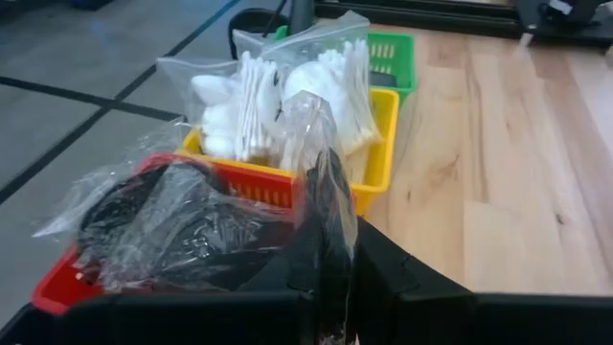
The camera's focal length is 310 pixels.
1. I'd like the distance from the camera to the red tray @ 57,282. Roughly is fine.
Around 17 cm.
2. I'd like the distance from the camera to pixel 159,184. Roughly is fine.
Around 19 cm.
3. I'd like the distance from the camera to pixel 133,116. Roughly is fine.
Around 168 cm.
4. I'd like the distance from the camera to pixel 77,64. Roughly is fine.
Around 206 cm.
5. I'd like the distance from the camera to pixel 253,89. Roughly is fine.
Around 23 cm.
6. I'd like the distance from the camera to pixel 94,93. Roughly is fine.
Around 184 cm.
